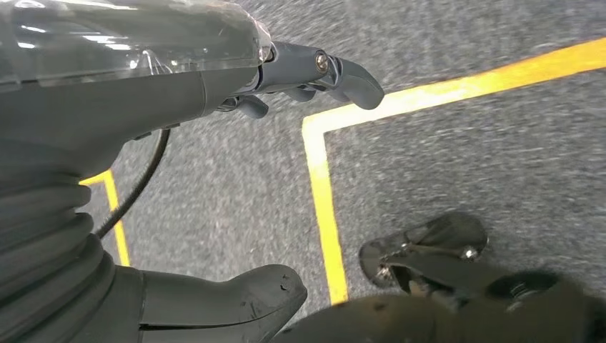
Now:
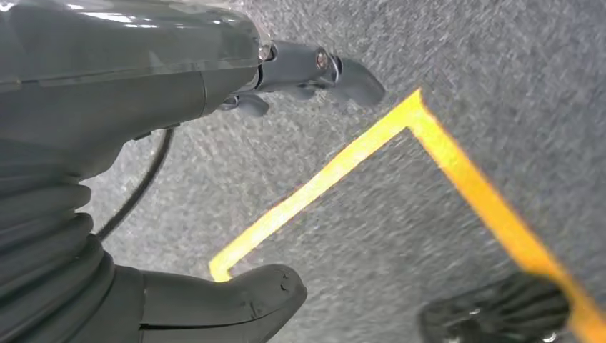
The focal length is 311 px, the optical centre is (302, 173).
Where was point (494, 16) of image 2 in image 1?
out of view
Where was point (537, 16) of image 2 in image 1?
out of view
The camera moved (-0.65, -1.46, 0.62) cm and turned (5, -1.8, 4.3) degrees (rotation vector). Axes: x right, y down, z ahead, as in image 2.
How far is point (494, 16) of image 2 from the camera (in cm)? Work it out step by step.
Match in image 1: out of view, so can't triangulate
Depth ≈ 43.0 cm
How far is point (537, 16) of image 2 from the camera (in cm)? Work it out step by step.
Match in image 1: out of view, so can't triangulate
Depth ≈ 41.0 cm
